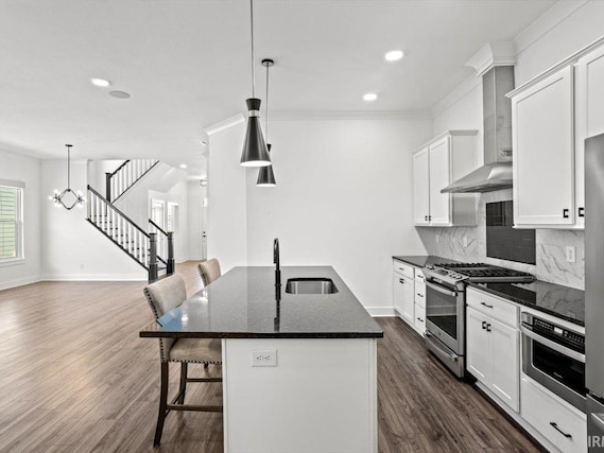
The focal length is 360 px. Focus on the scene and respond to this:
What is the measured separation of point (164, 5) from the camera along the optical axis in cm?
253

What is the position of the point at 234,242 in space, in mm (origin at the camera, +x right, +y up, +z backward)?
(-975, -228, -5122)

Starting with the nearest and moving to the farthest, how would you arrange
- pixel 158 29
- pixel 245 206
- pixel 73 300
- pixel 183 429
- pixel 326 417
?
pixel 326 417 < pixel 183 429 < pixel 158 29 < pixel 245 206 < pixel 73 300

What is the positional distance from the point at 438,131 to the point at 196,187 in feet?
34.0

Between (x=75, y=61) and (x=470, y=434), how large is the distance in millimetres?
4432

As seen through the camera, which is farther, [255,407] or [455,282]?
[455,282]

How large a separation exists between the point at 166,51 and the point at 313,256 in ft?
10.1

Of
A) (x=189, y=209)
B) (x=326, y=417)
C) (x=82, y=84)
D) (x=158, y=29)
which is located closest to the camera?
(x=326, y=417)

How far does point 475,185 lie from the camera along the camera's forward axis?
10.6 feet

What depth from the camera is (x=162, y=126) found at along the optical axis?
5.66 meters

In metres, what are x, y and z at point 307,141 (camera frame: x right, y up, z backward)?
(0.07, 1.20, -5.09)

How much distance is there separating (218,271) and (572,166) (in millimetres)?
3013

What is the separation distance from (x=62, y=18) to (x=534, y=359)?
3.97 metres

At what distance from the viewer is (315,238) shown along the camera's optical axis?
5.10 meters

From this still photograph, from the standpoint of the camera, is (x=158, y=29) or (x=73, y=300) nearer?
(x=158, y=29)

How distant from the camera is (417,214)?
16.1 feet

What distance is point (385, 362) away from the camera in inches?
138

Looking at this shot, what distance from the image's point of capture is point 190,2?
250cm

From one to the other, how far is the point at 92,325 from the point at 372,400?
176 inches

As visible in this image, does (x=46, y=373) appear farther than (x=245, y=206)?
No

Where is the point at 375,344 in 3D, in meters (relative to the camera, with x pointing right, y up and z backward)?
(0.33, -0.54, -1.65)

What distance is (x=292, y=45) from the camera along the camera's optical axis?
10.3 ft

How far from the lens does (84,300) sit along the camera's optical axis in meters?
6.28
